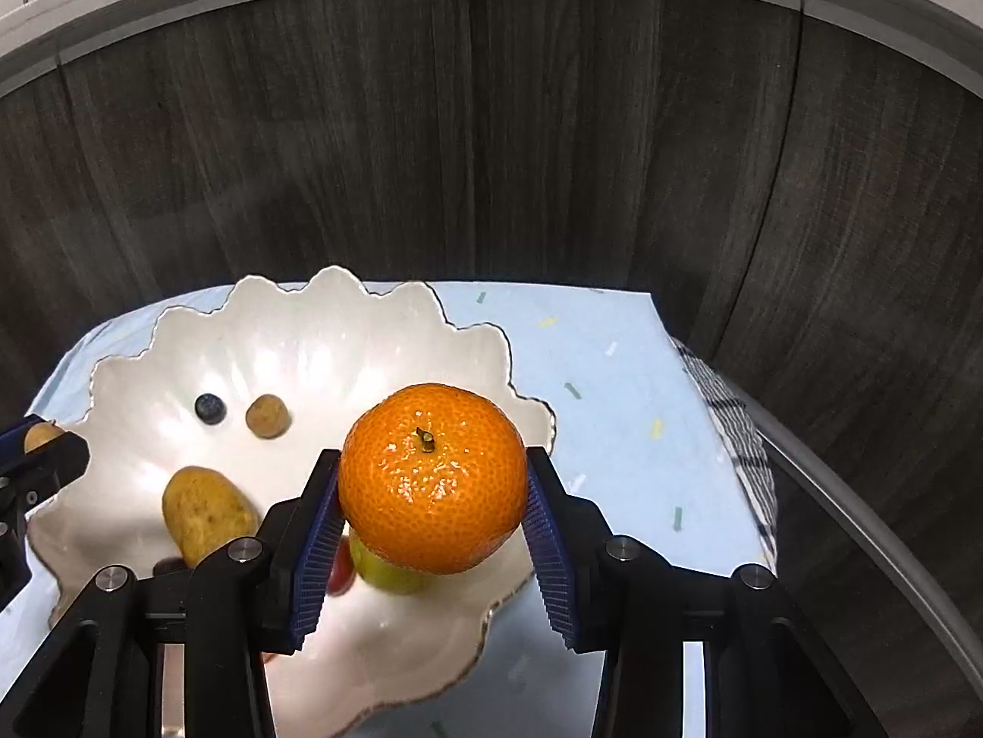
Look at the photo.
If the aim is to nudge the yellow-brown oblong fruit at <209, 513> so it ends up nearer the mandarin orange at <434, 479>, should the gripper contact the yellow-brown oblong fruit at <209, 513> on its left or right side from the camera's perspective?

left

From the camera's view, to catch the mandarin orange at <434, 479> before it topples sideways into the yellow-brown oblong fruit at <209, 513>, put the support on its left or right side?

left

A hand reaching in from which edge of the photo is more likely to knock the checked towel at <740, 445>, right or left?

right

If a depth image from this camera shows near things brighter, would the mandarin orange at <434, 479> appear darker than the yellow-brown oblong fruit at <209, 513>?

no

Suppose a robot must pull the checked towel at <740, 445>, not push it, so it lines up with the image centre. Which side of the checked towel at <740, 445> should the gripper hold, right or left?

left

